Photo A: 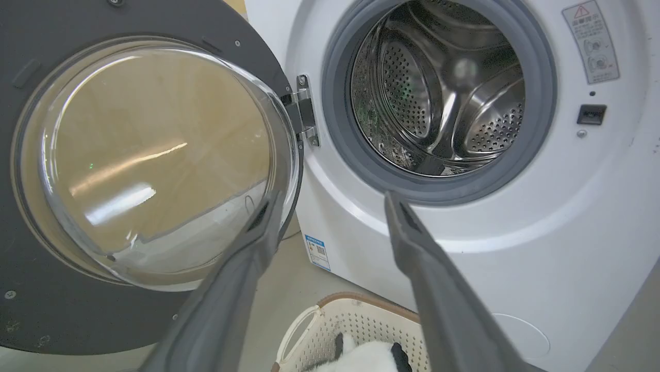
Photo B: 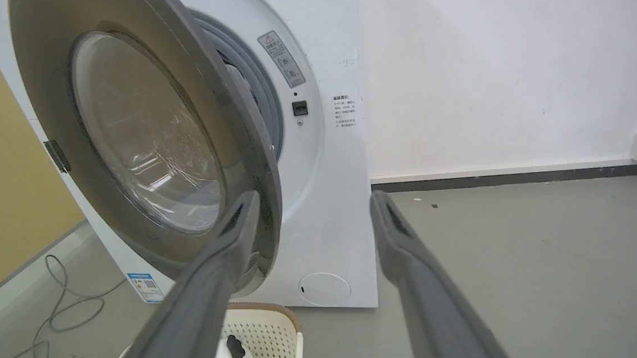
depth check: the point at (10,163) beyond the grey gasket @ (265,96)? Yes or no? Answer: Yes.
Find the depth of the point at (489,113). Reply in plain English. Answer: The distance between the camera and the point at (489,113) comes out to 0.86 m.
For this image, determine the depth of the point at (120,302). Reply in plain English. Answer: The range from the camera to the point at (120,302) is 0.75 m.
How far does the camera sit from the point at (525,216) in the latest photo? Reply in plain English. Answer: The estimated depth of the point at (525,216) in the latest photo from the camera is 0.82 m.
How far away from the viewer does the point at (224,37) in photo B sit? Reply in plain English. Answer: The depth of the point at (224,37) in photo B is 0.38 m.
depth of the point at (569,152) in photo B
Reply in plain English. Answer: The scene depth at the point at (569,152) in photo B is 0.89 m.
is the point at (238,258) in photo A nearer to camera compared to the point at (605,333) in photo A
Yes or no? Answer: Yes.
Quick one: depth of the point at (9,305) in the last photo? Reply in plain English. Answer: The point at (9,305) in the last photo is at a depth of 0.79 m.
